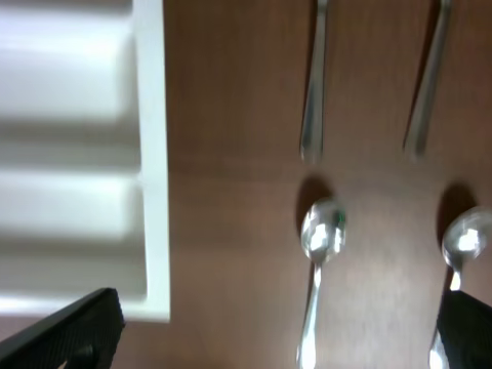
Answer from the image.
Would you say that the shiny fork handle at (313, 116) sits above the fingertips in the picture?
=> Yes.
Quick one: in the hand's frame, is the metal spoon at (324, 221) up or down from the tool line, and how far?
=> Down: 3.2 inches.
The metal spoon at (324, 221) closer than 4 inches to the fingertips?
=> No.
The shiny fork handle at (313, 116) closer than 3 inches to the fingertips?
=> No.
